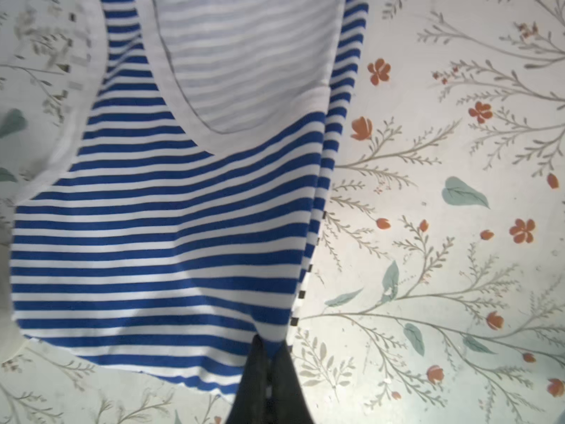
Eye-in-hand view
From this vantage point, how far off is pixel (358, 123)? Roughly 175 millimeters
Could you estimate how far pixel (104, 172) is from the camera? Roughly 162 millimeters
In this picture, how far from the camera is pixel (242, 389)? Roughly 66 millimeters
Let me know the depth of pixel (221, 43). Roughly 164 millimeters
